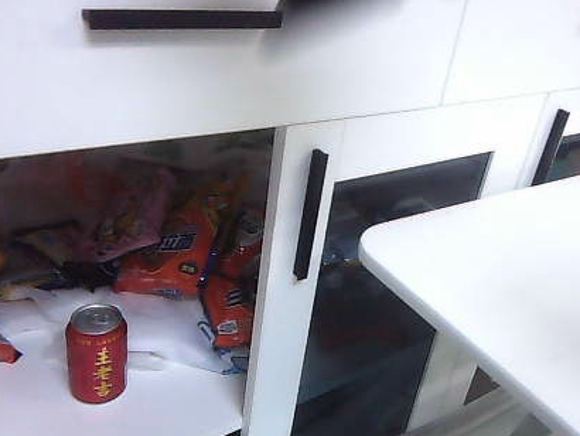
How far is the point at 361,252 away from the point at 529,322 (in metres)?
0.177

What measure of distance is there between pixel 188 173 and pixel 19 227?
0.271 m

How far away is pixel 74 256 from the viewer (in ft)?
3.249

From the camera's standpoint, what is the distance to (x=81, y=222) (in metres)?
1.058

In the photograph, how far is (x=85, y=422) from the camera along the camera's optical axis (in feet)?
2.555

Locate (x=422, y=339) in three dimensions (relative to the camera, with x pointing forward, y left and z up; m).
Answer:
(0.928, -0.195, -0.179)

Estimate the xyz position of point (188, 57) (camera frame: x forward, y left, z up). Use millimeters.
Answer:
(506, 75, 121)

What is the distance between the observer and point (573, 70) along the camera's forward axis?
79.4 centimetres

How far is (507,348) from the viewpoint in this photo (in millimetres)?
522

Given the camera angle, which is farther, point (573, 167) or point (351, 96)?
point (573, 167)

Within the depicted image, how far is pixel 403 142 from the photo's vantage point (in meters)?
0.687

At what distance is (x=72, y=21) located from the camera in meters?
0.450

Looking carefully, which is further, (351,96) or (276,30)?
(351,96)

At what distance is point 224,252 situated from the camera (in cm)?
92.8

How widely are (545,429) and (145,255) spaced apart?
0.584 m

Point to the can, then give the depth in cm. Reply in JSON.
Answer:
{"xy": [96, 353], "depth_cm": 76.3}

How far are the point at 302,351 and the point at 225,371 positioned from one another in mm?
141
